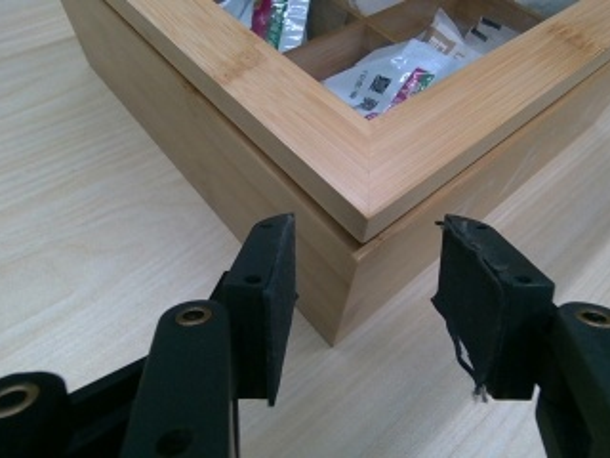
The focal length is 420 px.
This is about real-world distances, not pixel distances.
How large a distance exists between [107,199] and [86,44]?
9.5cm

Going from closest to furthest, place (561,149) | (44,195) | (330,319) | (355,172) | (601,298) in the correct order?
(355,172) → (330,319) → (601,298) → (44,195) → (561,149)

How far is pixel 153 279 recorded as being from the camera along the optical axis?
0.186m

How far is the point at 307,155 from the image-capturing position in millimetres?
106

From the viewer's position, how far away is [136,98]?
0.213 meters

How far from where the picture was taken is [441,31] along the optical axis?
192 mm

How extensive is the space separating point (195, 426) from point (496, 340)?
5.4 cm

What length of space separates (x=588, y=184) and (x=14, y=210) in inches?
11.78

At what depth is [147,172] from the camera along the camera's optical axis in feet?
0.718

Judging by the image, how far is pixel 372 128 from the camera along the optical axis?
0.368 ft

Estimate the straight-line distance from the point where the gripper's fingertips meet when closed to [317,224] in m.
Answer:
0.018

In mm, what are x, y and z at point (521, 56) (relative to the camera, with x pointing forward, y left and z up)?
(133, -72, 58)

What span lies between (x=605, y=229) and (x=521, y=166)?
0.072 m

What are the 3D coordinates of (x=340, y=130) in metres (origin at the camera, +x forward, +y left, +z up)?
(0.111, -0.010, 0.026)

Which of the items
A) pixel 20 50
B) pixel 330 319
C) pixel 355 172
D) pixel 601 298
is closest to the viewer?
pixel 355 172

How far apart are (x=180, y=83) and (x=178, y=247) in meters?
0.078

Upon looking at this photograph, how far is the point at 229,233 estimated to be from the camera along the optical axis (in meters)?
0.200

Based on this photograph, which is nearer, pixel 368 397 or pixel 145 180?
pixel 368 397

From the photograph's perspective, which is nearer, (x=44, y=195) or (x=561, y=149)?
(x=44, y=195)

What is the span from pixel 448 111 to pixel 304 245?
0.060 meters

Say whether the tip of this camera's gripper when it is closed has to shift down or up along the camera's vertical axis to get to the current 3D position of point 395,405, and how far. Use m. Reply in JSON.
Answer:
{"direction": "down", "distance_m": 0.061}

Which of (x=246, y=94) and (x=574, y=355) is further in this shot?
(x=246, y=94)

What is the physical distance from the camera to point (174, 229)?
0.200 meters

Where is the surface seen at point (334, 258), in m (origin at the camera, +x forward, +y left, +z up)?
(0.120, -0.009, -0.009)

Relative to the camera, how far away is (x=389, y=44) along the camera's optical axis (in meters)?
0.164

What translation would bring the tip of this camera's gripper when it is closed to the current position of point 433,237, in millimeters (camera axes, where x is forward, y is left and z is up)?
(40, -31, 4)

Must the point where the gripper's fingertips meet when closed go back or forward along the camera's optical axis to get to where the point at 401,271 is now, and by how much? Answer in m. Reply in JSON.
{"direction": "forward", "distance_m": 0.046}
